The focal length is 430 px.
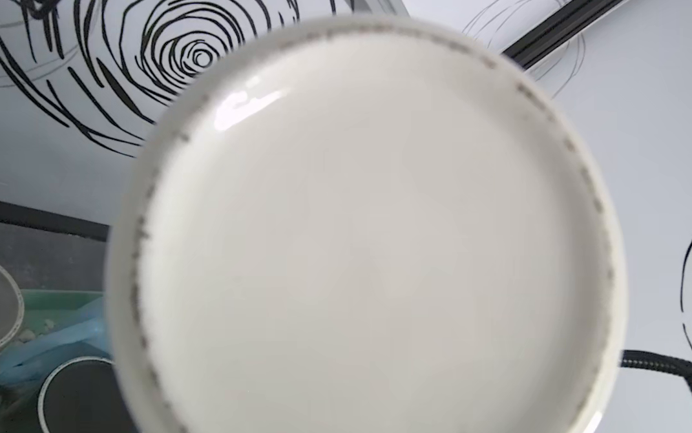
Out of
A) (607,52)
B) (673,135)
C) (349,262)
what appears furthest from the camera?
(607,52)

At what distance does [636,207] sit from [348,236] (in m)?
0.607

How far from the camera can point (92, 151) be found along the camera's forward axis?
1.660 feet

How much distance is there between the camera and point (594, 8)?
1.964 feet

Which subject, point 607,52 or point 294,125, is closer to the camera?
point 294,125

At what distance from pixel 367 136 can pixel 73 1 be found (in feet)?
1.380

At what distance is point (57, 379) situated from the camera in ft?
1.025

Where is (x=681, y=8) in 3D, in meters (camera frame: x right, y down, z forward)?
(0.439, -0.251, 0.563)

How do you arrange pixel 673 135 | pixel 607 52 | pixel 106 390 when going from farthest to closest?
pixel 607 52, pixel 673 135, pixel 106 390

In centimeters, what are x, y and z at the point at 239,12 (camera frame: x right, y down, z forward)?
(-9.8, -17.6, 44.9)

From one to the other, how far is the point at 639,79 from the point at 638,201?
155 mm

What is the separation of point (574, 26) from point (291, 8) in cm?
40.0

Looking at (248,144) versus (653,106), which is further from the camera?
(653,106)

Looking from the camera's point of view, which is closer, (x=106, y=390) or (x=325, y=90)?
(x=325, y=90)

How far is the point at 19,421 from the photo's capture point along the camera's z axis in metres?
0.298

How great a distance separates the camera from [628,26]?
1.935ft

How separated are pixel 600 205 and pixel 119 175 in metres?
0.572

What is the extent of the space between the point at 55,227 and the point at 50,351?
8.56 inches

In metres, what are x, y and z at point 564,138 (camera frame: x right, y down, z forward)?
(0.032, -0.010, 0.062)

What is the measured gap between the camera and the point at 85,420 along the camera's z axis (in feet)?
1.023

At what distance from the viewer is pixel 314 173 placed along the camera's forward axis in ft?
0.198

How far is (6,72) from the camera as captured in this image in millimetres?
411

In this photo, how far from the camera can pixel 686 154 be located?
522 millimetres
